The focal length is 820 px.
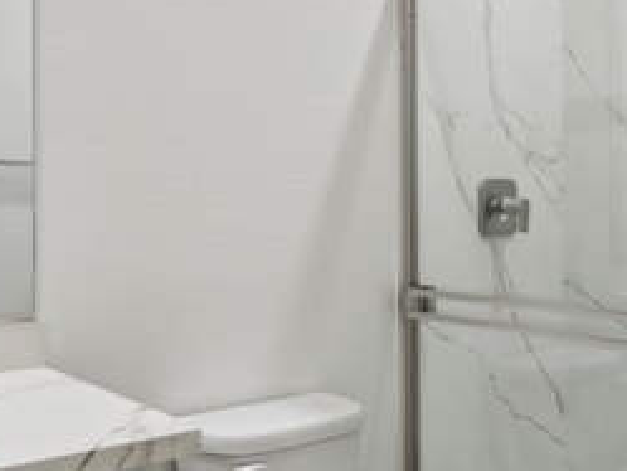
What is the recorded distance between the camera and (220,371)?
171 cm

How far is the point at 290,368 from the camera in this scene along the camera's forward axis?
6.04ft

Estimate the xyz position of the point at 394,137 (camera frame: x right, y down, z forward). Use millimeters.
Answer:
(196, -246, 2048)

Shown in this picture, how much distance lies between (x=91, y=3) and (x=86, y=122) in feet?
0.73

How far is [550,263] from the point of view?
6.05ft

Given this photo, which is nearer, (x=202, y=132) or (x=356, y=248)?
(x=202, y=132)

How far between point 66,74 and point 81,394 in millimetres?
593

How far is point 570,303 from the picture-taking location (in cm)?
180

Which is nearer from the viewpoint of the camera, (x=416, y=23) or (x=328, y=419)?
(x=328, y=419)

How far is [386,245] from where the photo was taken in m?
2.04

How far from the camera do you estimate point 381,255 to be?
203 cm

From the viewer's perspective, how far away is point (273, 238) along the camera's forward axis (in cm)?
180

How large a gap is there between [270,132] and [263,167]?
0.08 metres

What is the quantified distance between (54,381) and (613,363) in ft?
3.69

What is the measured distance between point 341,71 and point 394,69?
180 mm

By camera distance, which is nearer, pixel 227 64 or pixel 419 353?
pixel 227 64

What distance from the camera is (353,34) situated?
195cm

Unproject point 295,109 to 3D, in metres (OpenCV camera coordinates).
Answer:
(-0.04, -0.28, 1.83)

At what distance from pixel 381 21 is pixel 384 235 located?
52 centimetres

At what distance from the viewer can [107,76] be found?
153 centimetres

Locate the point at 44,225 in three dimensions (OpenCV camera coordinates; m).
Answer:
(-0.49, -0.02, 1.46)
